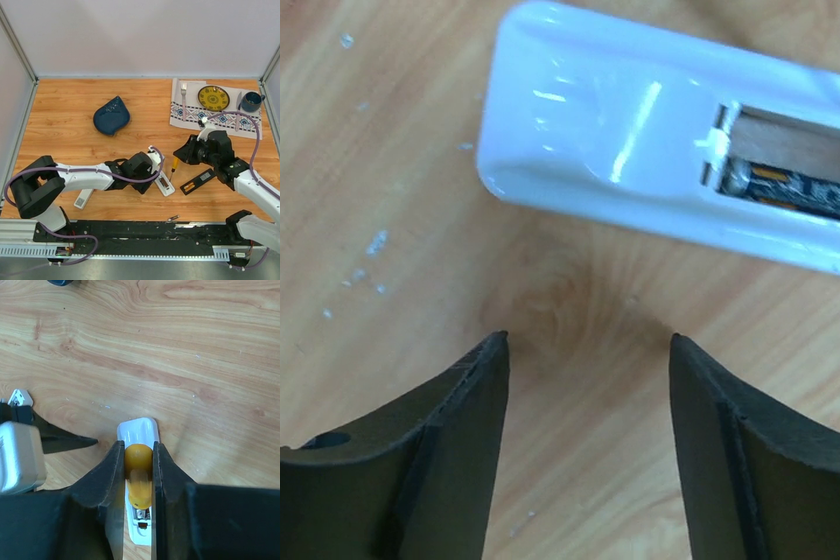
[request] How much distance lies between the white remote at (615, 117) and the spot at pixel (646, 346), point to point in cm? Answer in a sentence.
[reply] The Euclidean distance from the white remote at (615, 117) to the spot at pixel (646, 346) measures 6.8 centimetres.
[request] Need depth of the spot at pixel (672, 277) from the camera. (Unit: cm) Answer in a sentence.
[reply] The estimated depth of the spot at pixel (672, 277) from the camera is 14.8 centimetres.
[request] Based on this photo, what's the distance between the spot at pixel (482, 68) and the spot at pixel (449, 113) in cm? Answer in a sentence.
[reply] Going straight from the spot at pixel (482, 68) to the spot at pixel (449, 113) covers 1.5 centimetres.
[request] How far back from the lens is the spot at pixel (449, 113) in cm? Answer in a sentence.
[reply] The image puts the spot at pixel (449, 113) at a depth of 14.0 centimetres.
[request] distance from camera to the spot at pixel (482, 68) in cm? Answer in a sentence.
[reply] The camera depth at the spot at pixel (482, 68) is 13.7 centimetres.
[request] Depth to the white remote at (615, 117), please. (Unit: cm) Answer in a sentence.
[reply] Relative to the camera, the white remote at (615, 117) sits at a depth of 12.2 centimetres.
